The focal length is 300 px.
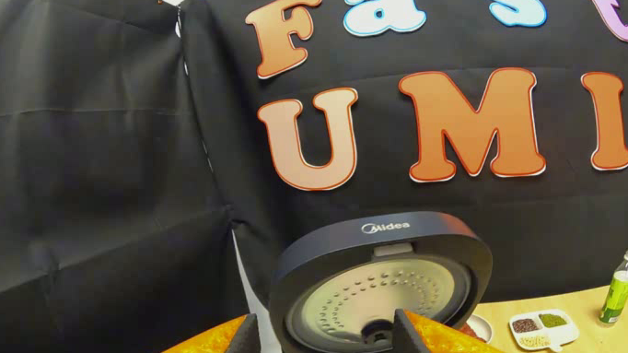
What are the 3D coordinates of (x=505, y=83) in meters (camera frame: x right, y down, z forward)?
(0.474, -0.270, 0.585)

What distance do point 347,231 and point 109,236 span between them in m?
0.63

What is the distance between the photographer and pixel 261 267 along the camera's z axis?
1.07 meters

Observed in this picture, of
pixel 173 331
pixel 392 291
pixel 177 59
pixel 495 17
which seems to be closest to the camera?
pixel 392 291

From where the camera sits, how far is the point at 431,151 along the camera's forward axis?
676mm

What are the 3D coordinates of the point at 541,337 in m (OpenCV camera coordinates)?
(0.475, 0.370, 0.379)

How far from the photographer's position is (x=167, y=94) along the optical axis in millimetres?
901

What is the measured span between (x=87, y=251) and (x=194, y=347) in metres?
0.61

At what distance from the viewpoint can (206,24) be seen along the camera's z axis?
972 millimetres

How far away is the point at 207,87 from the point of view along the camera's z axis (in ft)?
3.29

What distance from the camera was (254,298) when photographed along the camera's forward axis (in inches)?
44.26

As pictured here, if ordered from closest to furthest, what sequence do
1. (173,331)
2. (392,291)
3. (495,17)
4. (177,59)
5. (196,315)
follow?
(392,291), (495,17), (173,331), (196,315), (177,59)

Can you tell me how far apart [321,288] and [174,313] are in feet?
2.35

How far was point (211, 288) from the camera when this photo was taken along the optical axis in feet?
3.02

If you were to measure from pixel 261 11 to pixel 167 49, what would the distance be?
0.40m

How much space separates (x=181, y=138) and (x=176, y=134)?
0.03 meters

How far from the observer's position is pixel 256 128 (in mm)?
975

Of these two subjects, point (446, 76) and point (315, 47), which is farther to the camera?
point (315, 47)

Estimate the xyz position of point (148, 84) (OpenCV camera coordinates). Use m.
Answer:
(-0.544, -0.352, 0.820)

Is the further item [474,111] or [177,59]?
[177,59]

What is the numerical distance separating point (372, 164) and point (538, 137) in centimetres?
45.3

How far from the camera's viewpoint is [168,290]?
2.354 feet

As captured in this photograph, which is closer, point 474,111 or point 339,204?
point 474,111
